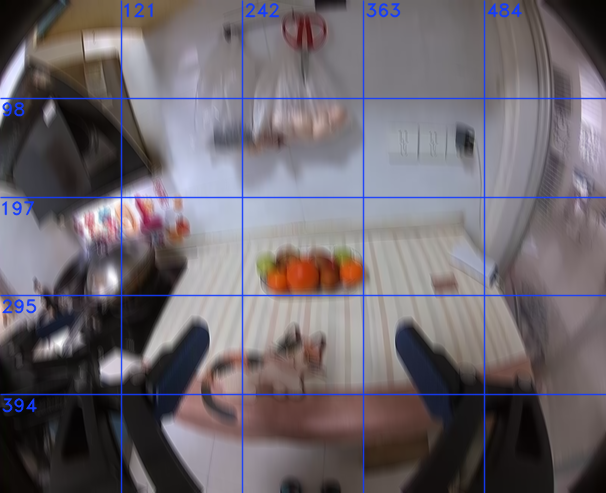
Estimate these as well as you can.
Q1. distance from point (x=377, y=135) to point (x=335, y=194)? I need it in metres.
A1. 0.215

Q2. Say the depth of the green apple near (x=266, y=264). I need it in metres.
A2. 0.610

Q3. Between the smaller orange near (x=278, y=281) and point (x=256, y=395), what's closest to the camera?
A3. point (x=256, y=395)

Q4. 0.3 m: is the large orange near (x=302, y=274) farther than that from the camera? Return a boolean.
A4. true

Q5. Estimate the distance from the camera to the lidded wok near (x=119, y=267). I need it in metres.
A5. 0.551

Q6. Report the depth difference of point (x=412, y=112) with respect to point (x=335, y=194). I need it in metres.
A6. -0.198

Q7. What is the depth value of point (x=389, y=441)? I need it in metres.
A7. 0.680

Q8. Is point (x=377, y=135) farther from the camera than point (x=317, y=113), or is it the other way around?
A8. point (x=377, y=135)

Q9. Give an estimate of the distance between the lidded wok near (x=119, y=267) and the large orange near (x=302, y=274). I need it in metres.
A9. 0.553

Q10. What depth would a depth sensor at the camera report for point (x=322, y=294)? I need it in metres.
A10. 0.592

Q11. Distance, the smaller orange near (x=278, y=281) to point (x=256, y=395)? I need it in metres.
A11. 0.279

